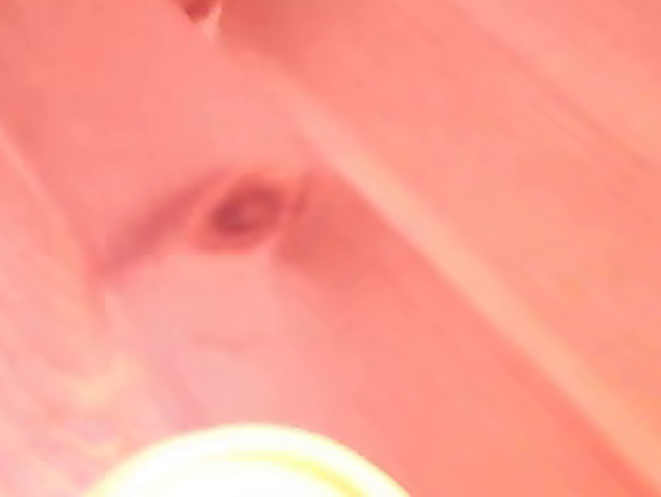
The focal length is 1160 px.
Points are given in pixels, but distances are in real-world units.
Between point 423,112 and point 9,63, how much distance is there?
7.8 cm

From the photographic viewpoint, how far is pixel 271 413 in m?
0.17

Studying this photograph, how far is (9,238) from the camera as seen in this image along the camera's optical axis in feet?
0.62

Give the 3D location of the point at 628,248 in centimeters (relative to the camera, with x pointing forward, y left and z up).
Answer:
(19.7, -4.8, 0.0)

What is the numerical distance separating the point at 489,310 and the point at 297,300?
0.03m

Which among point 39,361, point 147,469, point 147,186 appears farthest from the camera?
point 147,186

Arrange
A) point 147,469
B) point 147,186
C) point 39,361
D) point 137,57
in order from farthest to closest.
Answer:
point 137,57 > point 147,186 > point 39,361 > point 147,469

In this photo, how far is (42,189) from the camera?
197 mm

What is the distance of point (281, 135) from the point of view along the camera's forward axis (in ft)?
0.69

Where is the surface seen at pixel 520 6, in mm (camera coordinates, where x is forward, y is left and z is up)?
(241, -36, 47)

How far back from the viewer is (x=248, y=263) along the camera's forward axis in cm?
18.9

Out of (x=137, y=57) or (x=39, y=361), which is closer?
(x=39, y=361)

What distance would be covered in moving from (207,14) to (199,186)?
49 mm

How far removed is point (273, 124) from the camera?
21.3cm

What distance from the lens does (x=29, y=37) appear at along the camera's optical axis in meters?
0.23

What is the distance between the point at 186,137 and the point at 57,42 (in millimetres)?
37

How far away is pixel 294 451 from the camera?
0.10 meters

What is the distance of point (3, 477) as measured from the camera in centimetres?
15.6

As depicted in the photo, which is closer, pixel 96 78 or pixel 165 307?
pixel 165 307

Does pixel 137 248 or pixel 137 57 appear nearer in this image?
pixel 137 248

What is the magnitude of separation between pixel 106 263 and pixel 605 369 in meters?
0.08

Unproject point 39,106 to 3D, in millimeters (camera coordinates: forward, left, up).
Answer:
(212, 53, 26)

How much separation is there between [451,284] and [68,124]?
0.07 meters
